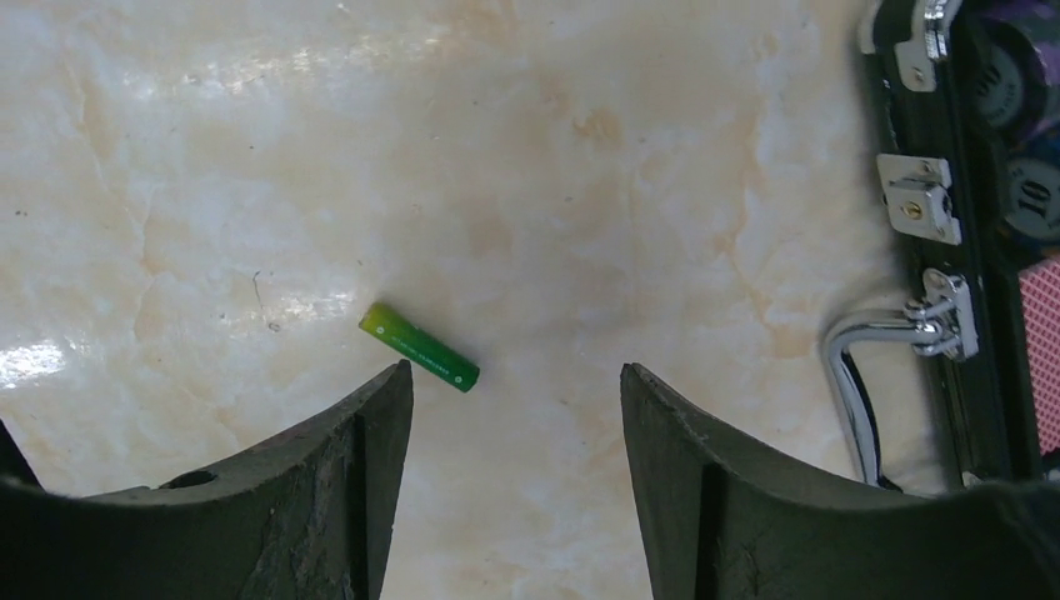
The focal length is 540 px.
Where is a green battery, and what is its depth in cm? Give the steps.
Position in the image: (418, 349)
Edge pixels: (367, 311), (477, 381)
Size in the image = √((477 - 367)² + (381 - 311)²) = 130 px
True size ≈ 4.5 cm
Distance from the camera = focal length · true size / size in the image = 540 · 4.5 / 130 = 18.7 cm
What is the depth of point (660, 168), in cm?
17.8
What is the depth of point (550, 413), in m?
0.20
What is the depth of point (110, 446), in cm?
18.5
